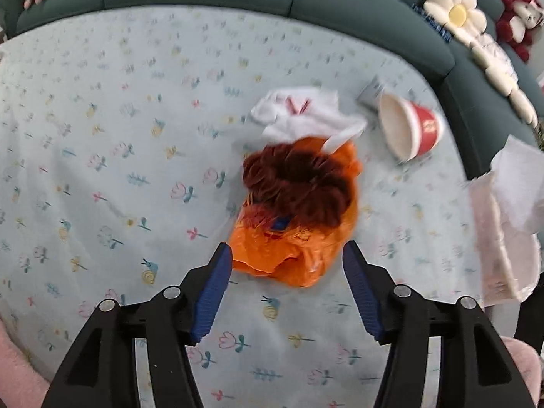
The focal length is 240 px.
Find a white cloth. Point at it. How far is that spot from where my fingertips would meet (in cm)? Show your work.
Where the fingertips would meet: pixel (285, 245), depth ≈ 13.1 cm
White cloth: pixel (295, 114), depth ≈ 21.5 cm
Ahead = object depth - fingertip depth = 21.5 - 13.1 = 8.4 cm
Right of the fingertips ≈ 0.9 cm
Down from the fingertips ≈ -9.9 cm
Distance = sqrt(ahead^2 + right^2 + down^2) = sqrt(8.4^2 + 0.9^2 + (-9.9)^2) = 13.0 cm
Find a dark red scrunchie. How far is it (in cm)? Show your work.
Position in the image: (301, 184)
Edge pixels: (243, 164), (350, 202)
Span in pixels = sqrt((350 - 243)^2 + (202 - 164)^2) = 114 px
Physical span ≈ 9.1 cm
Distance from the camera = focal length * physical span / span in pixels = 240 * 9.1 / 114 = 19.2 cm
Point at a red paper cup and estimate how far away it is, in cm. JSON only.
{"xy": [412, 128], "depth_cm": 23.2}
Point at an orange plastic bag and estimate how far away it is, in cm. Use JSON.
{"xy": [292, 253], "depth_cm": 16.1}
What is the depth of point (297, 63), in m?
0.294
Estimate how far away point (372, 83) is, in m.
0.296
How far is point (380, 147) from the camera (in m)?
0.265
